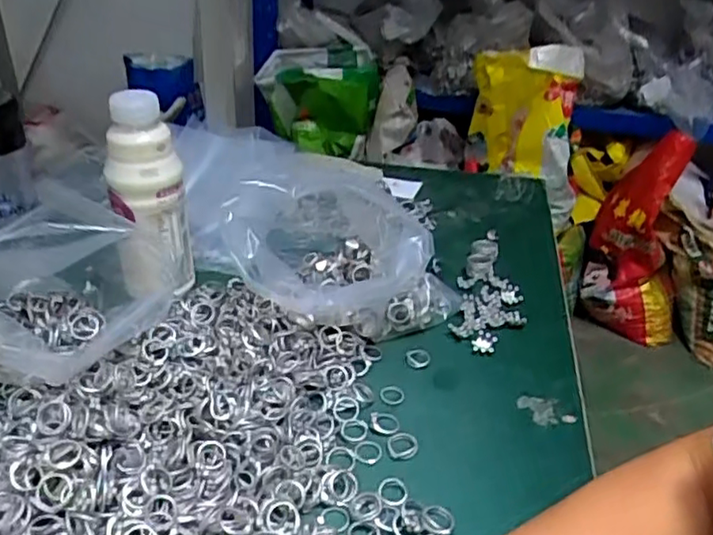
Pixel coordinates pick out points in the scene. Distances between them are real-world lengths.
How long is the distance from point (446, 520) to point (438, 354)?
17.6 centimetres

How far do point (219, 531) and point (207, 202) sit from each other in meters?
0.499

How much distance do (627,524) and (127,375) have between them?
347 millimetres

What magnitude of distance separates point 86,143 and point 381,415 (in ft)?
1.933

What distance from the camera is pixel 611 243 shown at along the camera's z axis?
175.2 cm

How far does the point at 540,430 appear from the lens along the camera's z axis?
0.503 meters

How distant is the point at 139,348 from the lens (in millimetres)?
503

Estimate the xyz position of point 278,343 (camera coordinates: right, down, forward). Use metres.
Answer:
(-0.065, 0.063, 0.524)

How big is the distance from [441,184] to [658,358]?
47.41 inches

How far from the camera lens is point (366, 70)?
186.7cm

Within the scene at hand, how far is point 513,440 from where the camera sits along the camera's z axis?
49.3 cm

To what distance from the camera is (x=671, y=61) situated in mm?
1717

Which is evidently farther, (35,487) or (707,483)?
(35,487)

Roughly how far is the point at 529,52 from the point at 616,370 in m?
0.860

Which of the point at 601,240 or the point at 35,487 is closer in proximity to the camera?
the point at 35,487

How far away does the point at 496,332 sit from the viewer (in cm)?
59.6

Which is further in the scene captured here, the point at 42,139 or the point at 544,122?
the point at 544,122

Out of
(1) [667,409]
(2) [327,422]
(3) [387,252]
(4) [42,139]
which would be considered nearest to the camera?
(2) [327,422]

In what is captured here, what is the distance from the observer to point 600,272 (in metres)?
1.796

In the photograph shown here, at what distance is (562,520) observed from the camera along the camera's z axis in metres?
0.353

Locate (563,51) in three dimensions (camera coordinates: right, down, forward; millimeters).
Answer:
(514, -535, 1576)

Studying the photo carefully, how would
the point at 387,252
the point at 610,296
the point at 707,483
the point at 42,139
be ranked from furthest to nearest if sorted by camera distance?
the point at 610,296 > the point at 42,139 > the point at 387,252 > the point at 707,483

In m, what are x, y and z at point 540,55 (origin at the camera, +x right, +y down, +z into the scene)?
(0.455, -0.525, 1.576)
